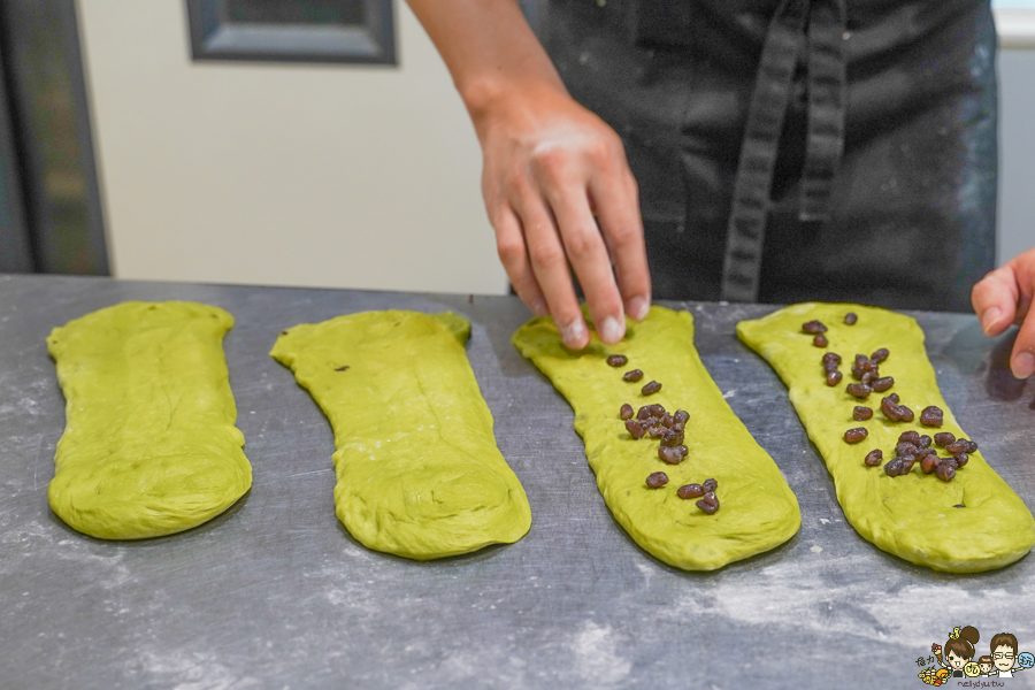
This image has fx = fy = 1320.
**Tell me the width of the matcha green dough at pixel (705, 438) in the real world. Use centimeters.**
9.4 cm

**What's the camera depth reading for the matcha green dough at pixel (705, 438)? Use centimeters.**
81.3 cm

